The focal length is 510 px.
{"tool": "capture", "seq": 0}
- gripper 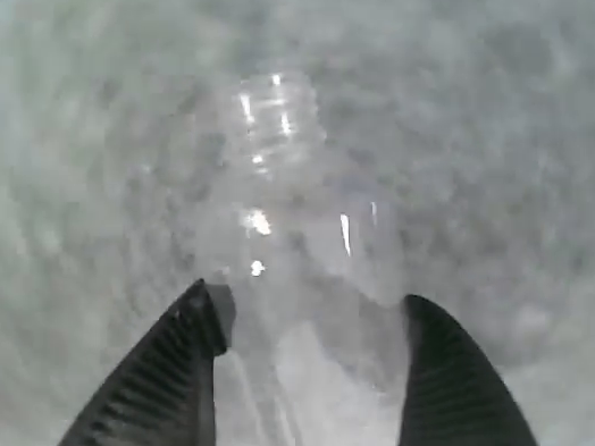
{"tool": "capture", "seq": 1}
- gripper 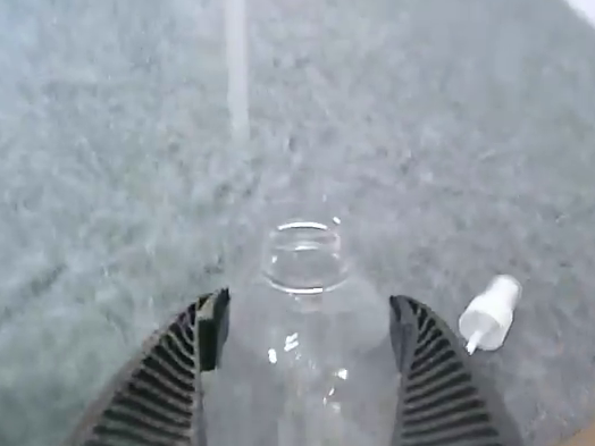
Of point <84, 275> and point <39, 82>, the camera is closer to point <84, 275>.
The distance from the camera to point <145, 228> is 280 millimeters.
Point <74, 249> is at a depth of 270 millimeters.
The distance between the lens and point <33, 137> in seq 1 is 298 millimeters.
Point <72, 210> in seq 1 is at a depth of 279 millimeters.
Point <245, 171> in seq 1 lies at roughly 309 millimeters from the camera.
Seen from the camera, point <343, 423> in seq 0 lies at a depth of 153 millimeters.
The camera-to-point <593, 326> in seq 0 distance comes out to 127 millimeters.
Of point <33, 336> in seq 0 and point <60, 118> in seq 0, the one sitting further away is point <33, 336> in seq 0.
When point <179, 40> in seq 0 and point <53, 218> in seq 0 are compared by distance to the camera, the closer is point <179, 40> in seq 0.
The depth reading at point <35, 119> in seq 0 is 128 millimeters.
